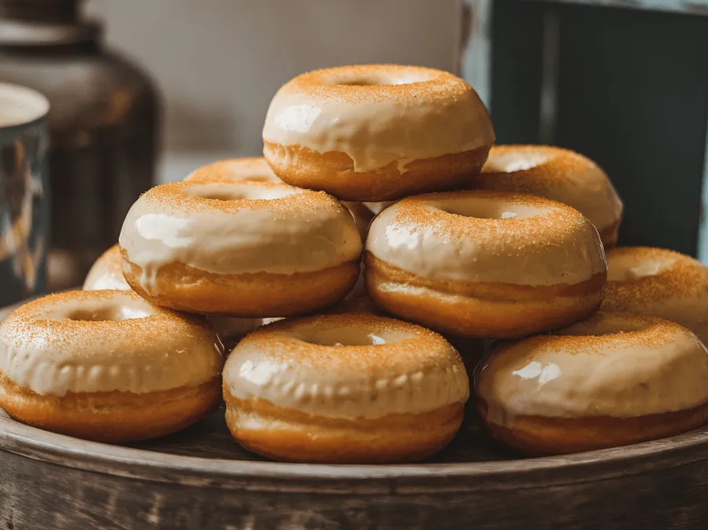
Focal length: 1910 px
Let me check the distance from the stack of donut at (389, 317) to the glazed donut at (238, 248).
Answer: Approximately 6.8 centimetres
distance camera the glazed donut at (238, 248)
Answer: Approximately 71.2 centimetres
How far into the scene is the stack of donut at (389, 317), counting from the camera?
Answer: Approximately 73.7 centimetres
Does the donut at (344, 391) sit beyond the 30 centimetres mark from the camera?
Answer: Yes
